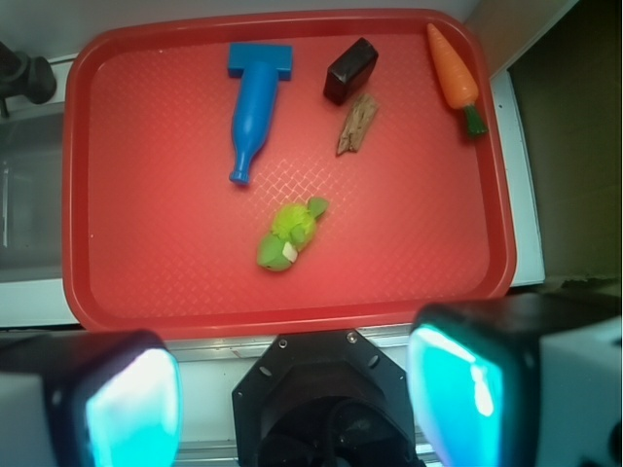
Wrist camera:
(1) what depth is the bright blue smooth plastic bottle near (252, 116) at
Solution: 27.9 centimeters
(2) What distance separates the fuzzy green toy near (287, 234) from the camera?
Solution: 26.2 centimeters
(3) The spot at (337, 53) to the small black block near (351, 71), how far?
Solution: 5.9 centimeters
